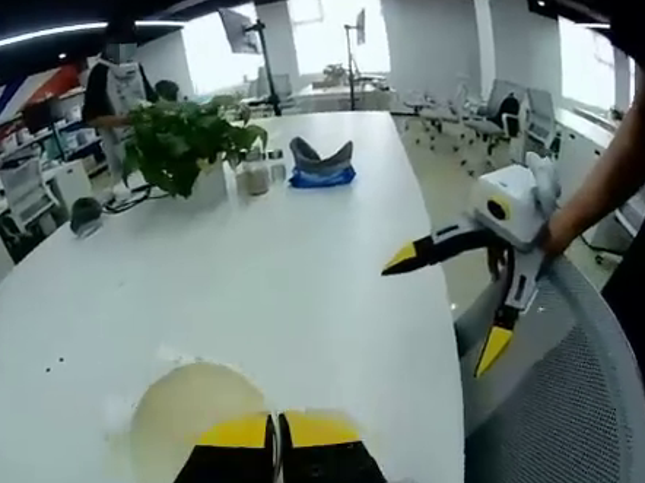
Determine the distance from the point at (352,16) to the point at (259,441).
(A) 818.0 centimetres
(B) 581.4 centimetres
(B)
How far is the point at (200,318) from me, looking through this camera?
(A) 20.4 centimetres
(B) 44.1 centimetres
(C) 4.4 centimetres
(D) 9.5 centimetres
(B)
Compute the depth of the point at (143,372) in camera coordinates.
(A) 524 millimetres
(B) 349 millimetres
(B)
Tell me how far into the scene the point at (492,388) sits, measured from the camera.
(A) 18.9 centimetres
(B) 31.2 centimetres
(B)
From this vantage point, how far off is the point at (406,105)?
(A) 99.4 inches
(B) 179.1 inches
(B)
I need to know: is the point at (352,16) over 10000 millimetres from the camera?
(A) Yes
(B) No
(B)
